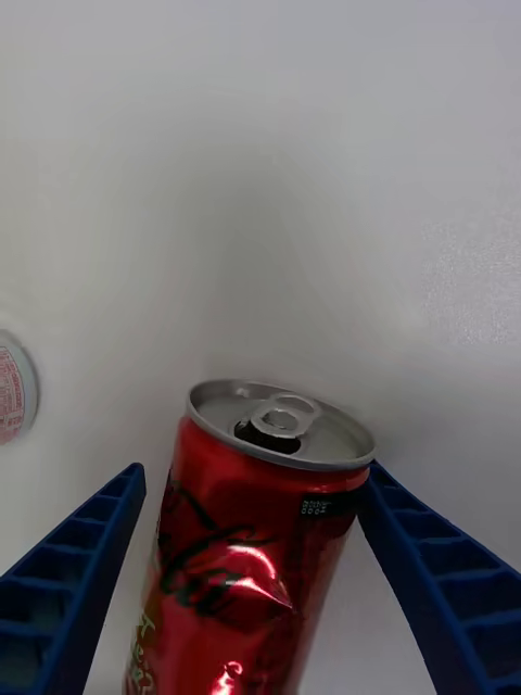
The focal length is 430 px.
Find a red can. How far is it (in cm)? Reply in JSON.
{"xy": [255, 513], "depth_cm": 9.8}
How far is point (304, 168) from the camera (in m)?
0.133
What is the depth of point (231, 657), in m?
0.101
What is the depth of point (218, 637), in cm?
10.1
